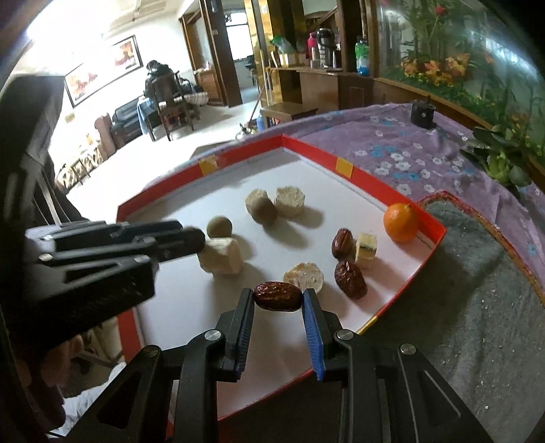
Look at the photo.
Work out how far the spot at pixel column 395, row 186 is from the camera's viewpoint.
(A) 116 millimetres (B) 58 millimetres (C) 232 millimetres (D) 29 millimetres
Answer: C
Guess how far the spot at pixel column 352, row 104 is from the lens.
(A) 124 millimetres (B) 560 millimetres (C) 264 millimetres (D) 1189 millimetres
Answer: D
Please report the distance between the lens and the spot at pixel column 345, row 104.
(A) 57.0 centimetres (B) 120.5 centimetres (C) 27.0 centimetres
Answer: B
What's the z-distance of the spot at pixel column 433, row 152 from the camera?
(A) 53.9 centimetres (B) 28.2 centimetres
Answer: B
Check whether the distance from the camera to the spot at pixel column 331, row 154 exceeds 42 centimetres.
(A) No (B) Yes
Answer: A
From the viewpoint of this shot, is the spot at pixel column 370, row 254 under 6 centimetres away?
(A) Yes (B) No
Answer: B
